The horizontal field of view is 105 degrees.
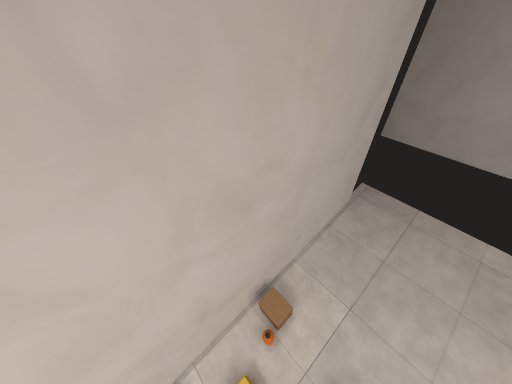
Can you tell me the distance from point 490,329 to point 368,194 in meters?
1.461

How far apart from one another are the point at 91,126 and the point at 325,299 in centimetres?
197.6

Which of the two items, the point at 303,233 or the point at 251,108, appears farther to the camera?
the point at 303,233

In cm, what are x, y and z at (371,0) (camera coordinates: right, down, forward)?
(46.8, -77.6, 79.4)

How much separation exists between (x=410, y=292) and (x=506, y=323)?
2.061 ft

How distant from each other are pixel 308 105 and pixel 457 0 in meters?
2.640

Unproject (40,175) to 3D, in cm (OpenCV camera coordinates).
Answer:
(-42.5, -3.3, 38.6)

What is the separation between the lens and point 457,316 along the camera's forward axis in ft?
5.143

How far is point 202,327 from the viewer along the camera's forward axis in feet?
4.347

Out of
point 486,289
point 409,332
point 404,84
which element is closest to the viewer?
point 409,332

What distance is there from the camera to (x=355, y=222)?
7.311 ft

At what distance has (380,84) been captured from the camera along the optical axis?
4.202 feet

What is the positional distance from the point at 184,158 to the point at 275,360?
170.8 cm

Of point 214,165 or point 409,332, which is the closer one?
point 214,165

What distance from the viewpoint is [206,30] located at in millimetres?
453

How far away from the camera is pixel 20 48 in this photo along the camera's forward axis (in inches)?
11.72

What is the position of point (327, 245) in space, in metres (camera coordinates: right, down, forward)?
(0.759, 0.568, 2.079)

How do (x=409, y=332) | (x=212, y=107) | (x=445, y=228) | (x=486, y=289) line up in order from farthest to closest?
(x=445, y=228) → (x=486, y=289) → (x=409, y=332) → (x=212, y=107)

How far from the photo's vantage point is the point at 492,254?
1.851 meters

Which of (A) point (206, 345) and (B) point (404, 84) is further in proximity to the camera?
(B) point (404, 84)

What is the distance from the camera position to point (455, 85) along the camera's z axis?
232.2cm

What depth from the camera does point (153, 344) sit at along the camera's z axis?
1004 millimetres

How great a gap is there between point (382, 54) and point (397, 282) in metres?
1.822
